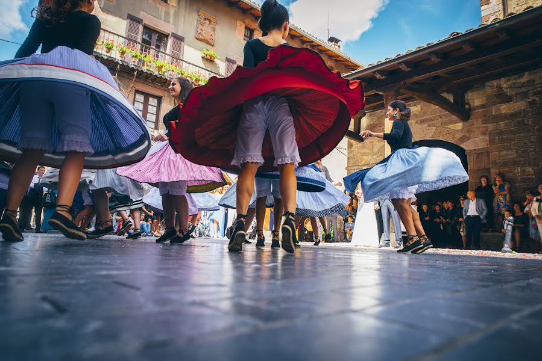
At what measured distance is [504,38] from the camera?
7.12 metres

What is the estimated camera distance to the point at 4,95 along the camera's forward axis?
7.96 feet

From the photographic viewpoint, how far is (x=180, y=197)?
3.58 m

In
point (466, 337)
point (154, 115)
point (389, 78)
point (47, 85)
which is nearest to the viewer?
point (466, 337)

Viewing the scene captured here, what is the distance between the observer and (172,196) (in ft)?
12.0

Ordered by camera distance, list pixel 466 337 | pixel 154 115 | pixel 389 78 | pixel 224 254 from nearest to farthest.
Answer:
pixel 466 337, pixel 224 254, pixel 389 78, pixel 154 115

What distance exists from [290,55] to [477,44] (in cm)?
719

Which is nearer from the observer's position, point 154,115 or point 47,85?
point 47,85

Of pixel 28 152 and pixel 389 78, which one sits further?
pixel 389 78

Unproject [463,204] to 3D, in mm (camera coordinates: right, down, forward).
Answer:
(4795, 594, 9164)

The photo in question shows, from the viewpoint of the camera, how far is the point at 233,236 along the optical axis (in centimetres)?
204

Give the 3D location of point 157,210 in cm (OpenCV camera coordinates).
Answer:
(-223, 60, 720)

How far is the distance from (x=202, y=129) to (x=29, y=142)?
44.7 inches

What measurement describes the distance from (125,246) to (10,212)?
2.08ft

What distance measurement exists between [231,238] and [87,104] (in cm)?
128

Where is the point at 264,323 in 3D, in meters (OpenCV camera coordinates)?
(-0.01, 0.18, 0.47)

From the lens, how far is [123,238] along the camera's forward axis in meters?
4.46

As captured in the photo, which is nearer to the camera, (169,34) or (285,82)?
(285,82)

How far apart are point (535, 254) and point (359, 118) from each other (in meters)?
7.61

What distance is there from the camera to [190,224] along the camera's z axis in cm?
890

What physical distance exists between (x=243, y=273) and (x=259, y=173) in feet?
8.51

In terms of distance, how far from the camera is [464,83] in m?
9.91

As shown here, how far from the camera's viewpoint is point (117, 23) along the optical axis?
49.9 feet
